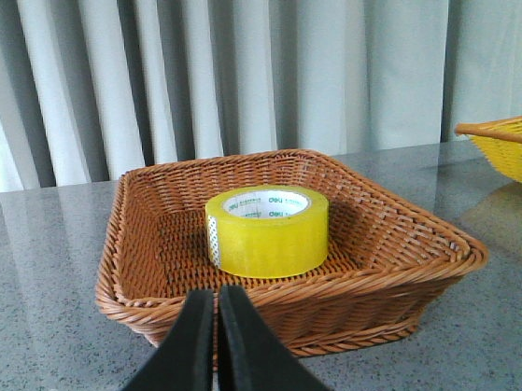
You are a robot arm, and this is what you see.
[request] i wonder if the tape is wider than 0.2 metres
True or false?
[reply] False.
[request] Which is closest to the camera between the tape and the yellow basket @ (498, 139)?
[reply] tape
